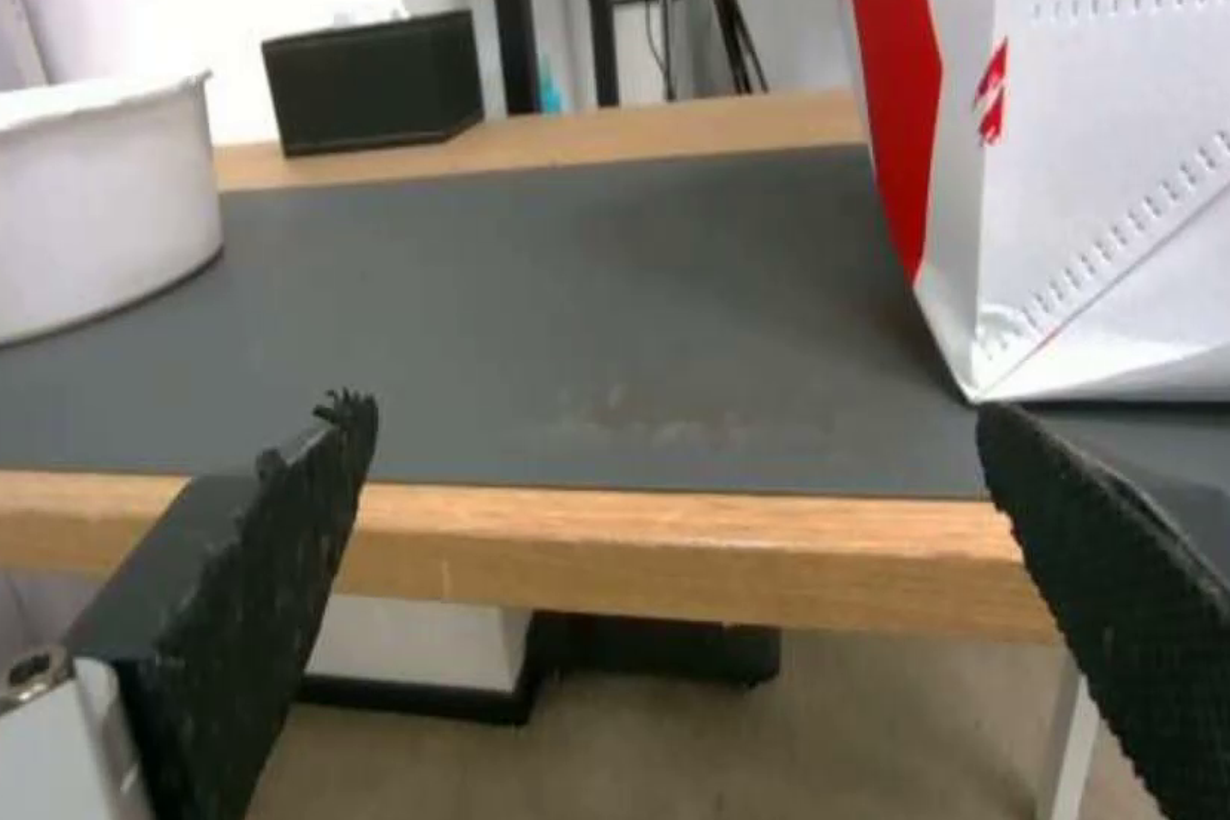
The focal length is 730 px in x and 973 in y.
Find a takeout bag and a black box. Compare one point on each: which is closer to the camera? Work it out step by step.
Takeout bag: at (1095, 61), depth ≈ 21.9 cm
Black box: at (383, 83), depth ≈ 77.3 cm
Comparison: 21.9 < 77.3
Closer: takeout bag
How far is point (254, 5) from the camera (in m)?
0.903
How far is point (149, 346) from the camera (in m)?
0.410
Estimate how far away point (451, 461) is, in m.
0.284
